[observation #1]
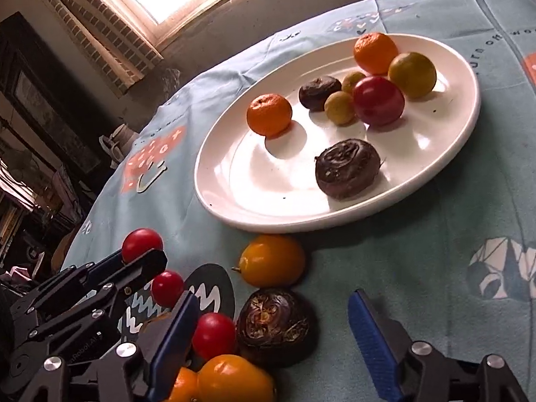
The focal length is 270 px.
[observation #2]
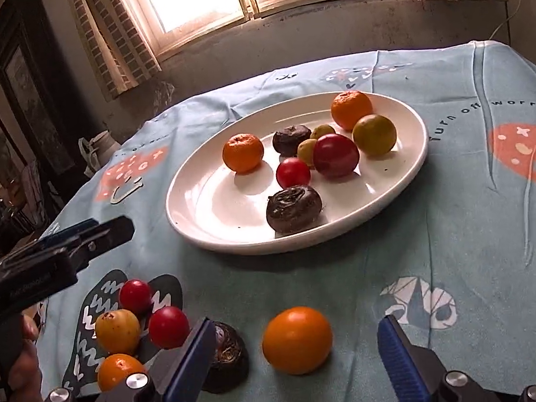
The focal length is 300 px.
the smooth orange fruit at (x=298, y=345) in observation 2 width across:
3.5 cm
